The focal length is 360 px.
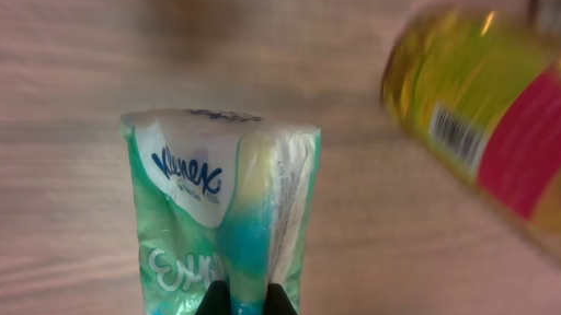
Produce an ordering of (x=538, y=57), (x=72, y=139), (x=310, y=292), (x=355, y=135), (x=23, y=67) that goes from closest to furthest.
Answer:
(x=538, y=57), (x=23, y=67), (x=72, y=139), (x=355, y=135), (x=310, y=292)

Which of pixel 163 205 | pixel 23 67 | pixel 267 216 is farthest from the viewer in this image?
pixel 23 67

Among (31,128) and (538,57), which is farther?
(31,128)

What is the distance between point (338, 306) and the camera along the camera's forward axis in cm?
28.8

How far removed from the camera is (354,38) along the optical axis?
17.5cm

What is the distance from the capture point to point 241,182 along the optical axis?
71 mm

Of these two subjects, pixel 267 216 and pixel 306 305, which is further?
pixel 306 305

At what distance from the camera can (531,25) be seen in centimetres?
19.0

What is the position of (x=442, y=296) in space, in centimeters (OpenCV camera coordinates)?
(13.9, 12.1, 31.0)

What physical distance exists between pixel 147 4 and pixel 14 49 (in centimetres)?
6.0

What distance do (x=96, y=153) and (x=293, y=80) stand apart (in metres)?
0.11

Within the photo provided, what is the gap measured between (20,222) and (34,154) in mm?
47

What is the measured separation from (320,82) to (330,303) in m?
0.19

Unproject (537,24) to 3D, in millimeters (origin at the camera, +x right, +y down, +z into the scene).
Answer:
(128, -67, 188)

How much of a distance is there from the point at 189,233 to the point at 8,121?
0.13 meters

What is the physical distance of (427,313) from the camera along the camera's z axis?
1.049ft

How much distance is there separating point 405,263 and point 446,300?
7.7cm

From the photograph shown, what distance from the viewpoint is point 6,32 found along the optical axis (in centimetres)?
14.0

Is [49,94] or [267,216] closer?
[267,216]

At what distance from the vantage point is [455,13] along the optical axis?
0.18 meters

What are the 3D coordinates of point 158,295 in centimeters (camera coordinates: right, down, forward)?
(-3.7, 4.2, 10.3)

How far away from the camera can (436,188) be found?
24.0 cm

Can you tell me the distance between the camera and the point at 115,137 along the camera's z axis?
17.4 centimetres
